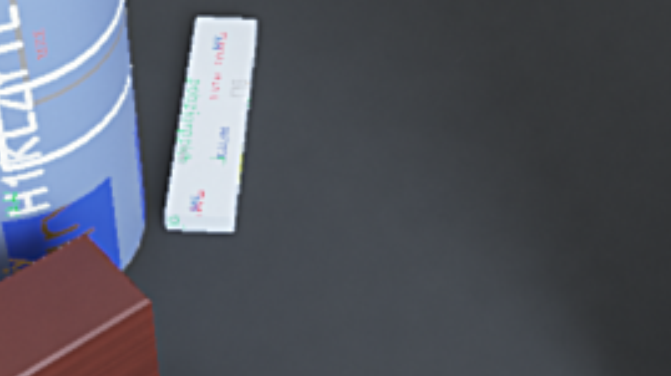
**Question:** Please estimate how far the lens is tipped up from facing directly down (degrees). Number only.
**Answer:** 43

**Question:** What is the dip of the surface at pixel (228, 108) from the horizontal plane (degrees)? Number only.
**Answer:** 0

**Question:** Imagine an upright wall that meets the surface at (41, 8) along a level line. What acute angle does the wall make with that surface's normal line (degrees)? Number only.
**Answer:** 90

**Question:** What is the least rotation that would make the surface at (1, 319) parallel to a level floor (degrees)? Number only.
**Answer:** 0

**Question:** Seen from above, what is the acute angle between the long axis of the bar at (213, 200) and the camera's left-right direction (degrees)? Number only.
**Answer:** 88

